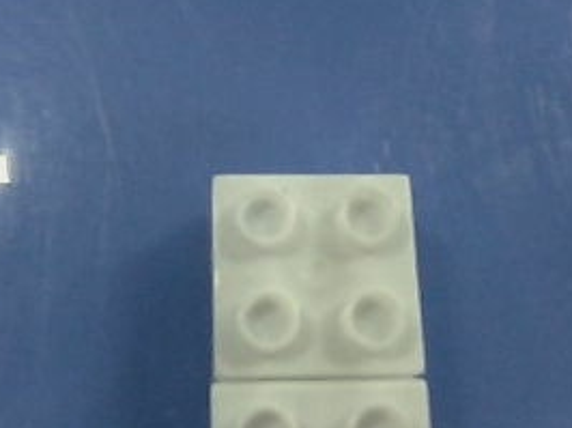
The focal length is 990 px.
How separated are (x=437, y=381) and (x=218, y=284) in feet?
0.15

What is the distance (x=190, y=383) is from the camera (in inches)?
6.62

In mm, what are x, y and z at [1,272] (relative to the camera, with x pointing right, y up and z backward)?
(-49, -10, -171)

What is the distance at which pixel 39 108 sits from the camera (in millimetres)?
180

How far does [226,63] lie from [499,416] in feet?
0.26

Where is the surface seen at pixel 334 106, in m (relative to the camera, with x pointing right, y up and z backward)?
(0.009, 0.020, -0.185)

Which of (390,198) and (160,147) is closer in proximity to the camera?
(390,198)

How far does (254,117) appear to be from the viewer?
0.601ft

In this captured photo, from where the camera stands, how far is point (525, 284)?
0.18 m

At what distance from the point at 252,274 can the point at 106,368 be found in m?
0.03

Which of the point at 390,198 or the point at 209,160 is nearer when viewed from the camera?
the point at 390,198

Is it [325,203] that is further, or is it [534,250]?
[534,250]

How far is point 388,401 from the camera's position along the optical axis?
5.77 inches

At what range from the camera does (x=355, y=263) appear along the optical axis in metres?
0.15

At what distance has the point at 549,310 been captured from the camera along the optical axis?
17.8 cm

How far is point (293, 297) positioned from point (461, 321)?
39mm

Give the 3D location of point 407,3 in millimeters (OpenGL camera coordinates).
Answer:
(24, 41, -193)

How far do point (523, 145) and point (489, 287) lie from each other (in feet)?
0.09

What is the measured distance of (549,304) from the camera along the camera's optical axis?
0.584 feet

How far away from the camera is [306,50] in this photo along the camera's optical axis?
0.19m

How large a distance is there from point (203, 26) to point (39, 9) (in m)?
0.03
